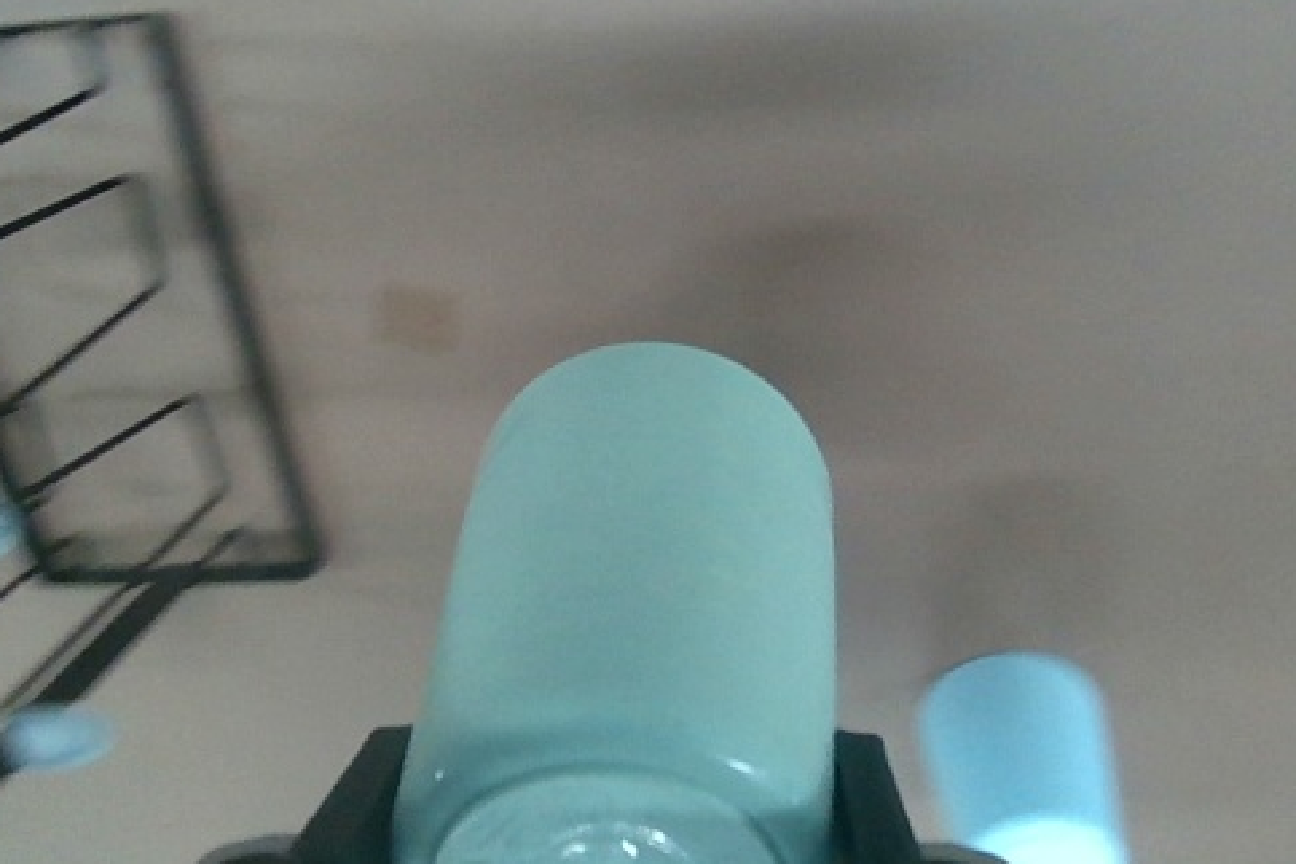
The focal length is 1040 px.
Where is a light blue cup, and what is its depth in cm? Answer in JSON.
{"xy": [615, 803], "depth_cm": 11.9}
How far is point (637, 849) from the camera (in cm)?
12.2
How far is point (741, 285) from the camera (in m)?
0.37
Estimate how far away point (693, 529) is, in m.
0.15
